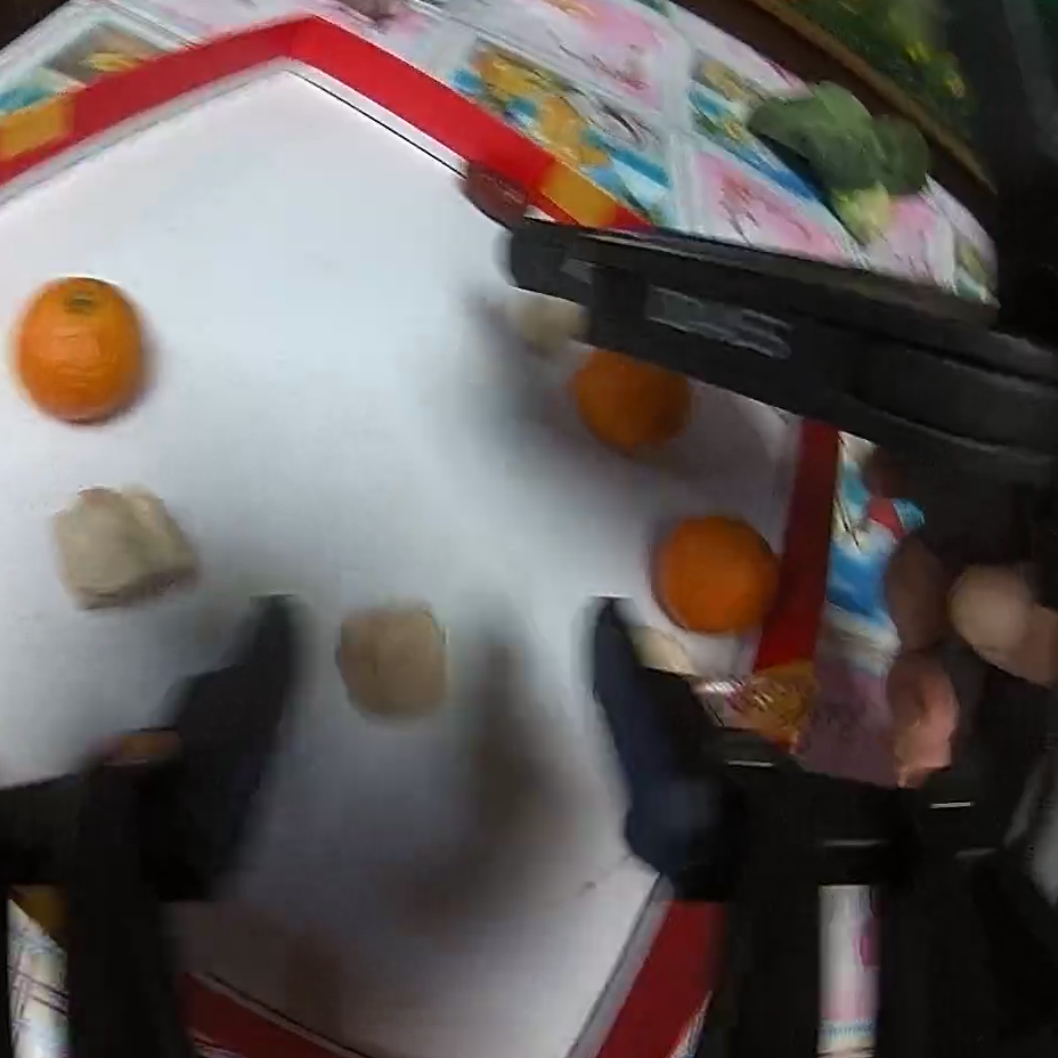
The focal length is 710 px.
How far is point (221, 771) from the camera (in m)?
0.076
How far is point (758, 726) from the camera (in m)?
0.145
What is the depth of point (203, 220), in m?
0.195
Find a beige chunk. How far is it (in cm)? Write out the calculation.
Location: (390, 654)
Edges: (336, 661), (446, 661)
Span in pixels = 446 − 336 = 110 px
Actual span ≈ 2.2 cm
Distance from the camera = focal length × actual span / span in pixels = 710 × 2.2 / 110 = 14.2 cm
